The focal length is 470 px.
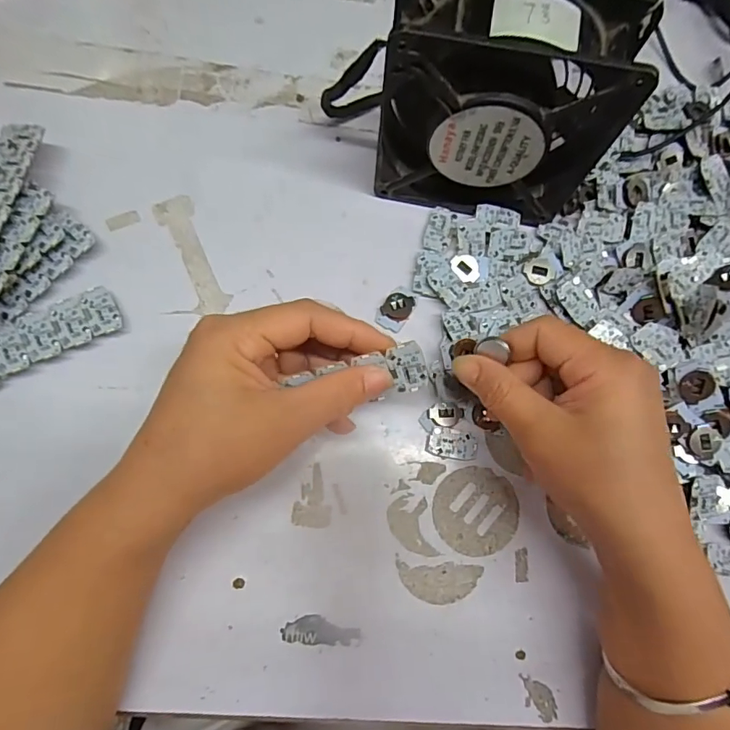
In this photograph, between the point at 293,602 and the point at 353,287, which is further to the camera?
the point at 353,287

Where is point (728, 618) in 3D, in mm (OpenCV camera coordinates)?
(173, 122, 210)

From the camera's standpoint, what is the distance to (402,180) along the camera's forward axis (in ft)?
1.020

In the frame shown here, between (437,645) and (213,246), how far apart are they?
0.284m

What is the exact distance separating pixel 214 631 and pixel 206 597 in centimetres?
2.0

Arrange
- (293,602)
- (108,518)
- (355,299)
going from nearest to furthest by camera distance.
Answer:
(108,518), (293,602), (355,299)

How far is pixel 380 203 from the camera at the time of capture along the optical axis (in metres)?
0.324

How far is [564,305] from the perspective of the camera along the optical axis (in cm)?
30.7

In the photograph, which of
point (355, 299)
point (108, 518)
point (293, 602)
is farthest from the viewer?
point (355, 299)

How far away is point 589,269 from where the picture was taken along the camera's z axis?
1.009 ft

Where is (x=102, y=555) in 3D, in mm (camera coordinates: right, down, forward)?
(-113, 83, 193)

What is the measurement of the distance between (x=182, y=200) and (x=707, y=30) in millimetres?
406

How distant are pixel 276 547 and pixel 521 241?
25.1 cm

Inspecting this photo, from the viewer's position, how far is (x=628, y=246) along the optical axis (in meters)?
0.314

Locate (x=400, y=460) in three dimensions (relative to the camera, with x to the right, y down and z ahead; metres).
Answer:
(0.022, 0.061, 0.286)

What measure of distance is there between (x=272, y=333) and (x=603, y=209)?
0.248 metres

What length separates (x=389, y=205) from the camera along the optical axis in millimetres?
325

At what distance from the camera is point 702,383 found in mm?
278

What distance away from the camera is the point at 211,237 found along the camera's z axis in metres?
0.312

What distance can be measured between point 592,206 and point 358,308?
17.3cm

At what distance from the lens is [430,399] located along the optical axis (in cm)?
29.7

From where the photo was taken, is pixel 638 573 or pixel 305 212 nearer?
pixel 638 573

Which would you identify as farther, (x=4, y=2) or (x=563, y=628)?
(x=4, y=2)
